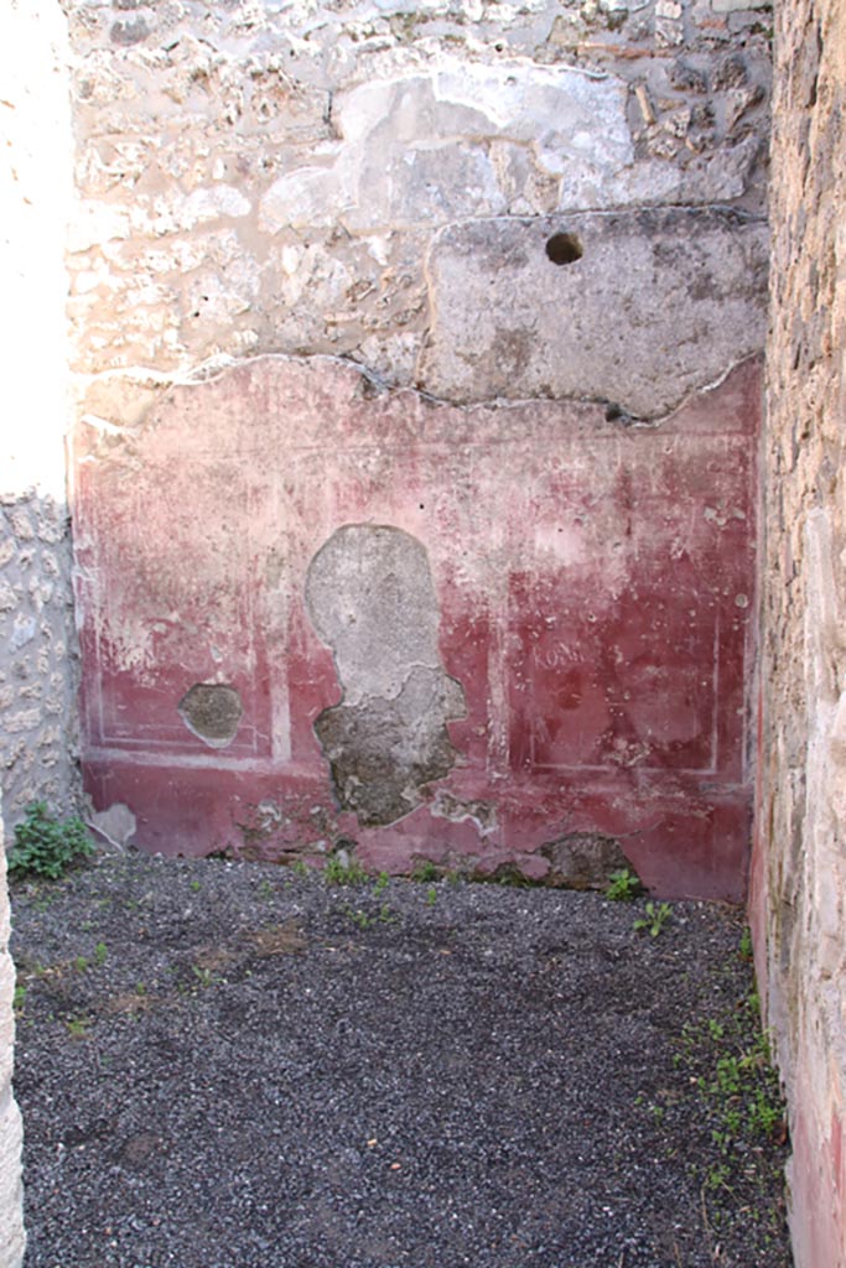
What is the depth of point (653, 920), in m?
3.111
